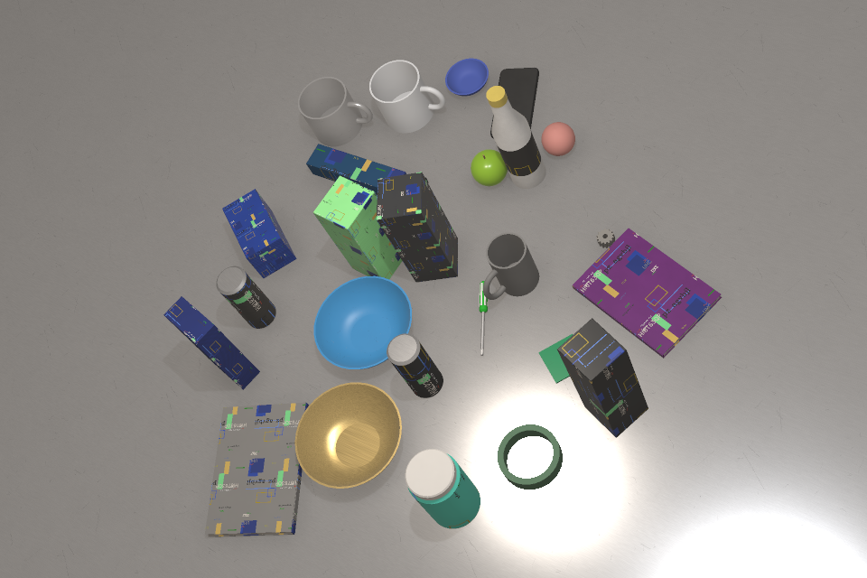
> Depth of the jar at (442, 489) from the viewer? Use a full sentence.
The jar at (442, 489) appears at a camera distance of 1.80 m.
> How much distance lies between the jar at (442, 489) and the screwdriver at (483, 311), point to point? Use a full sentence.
The screwdriver at (483, 311) lies at a distance from the jar at (442, 489) of about 0.37 m.
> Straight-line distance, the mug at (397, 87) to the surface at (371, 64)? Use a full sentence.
Going straight from the mug at (397, 87) to the surface at (371, 64) covers 0.11 m.
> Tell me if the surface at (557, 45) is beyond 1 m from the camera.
yes
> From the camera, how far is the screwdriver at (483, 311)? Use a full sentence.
By my estimate, the screwdriver at (483, 311) is 2.07 m from the camera.
